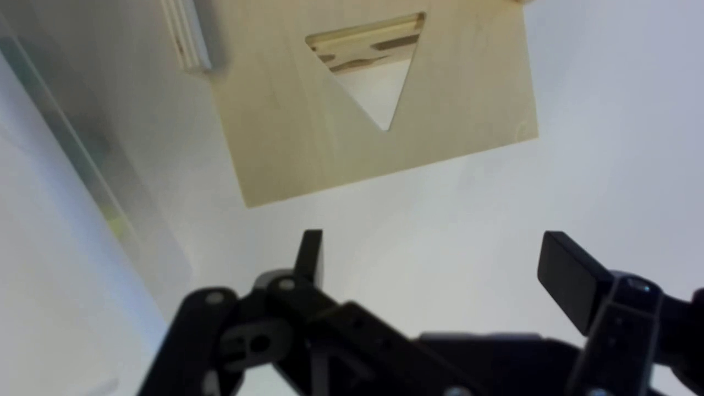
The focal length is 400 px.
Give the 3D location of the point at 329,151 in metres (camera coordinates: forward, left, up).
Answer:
(0.161, 0.010, 0.019)

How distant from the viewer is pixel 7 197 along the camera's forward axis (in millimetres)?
160

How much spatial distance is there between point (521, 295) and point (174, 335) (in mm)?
297

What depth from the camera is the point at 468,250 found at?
31.5cm

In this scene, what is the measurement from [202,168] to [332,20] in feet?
0.55

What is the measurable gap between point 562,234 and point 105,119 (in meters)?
0.28

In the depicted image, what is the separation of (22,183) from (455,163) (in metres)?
0.25

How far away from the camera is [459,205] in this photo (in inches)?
12.07

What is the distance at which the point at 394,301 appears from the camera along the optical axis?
1.038 ft

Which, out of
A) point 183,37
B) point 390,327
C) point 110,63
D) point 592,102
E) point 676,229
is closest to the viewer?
point 390,327

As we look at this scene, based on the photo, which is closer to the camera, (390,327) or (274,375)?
(390,327)

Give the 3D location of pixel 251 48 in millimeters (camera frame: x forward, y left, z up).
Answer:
(150, 39, 56)

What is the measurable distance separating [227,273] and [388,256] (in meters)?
0.12

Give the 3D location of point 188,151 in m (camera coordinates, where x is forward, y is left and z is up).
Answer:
(0.277, 0.114, 0.033)

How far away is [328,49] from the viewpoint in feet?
0.52

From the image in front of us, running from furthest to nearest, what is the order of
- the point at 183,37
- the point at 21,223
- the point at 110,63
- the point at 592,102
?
the point at 592,102
the point at 110,63
the point at 21,223
the point at 183,37

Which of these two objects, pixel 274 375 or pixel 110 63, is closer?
pixel 110 63

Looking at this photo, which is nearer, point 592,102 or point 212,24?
point 212,24

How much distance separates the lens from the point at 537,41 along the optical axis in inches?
11.37

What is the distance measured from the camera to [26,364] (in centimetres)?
17.5

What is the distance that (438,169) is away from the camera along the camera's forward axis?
0.30 m

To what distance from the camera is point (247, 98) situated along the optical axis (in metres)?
0.15

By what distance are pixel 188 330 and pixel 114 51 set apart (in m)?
0.24
